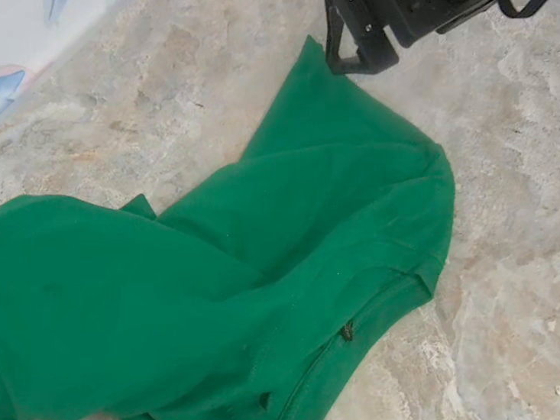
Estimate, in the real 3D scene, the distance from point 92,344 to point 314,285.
13.4 cm
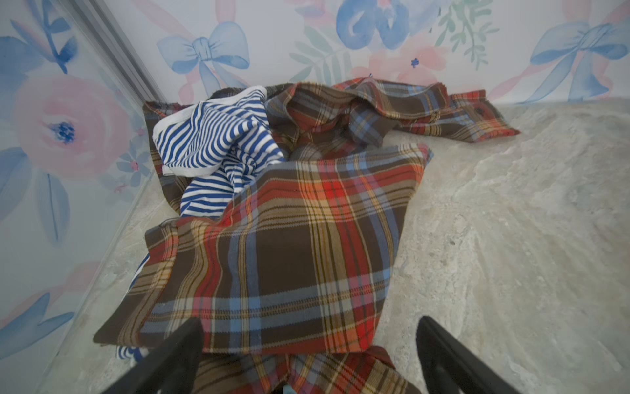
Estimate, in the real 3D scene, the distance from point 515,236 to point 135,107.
57.0 cm
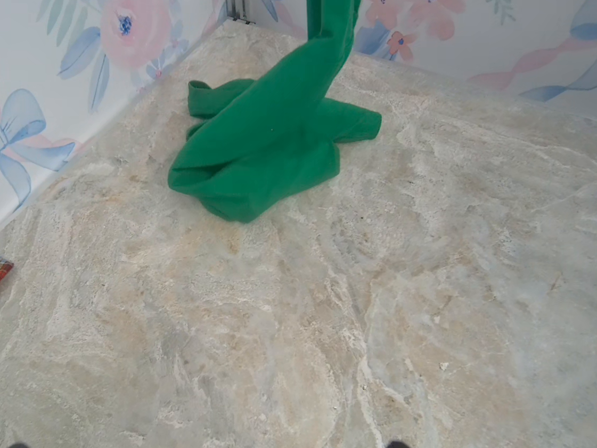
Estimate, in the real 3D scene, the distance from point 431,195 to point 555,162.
15.0 cm
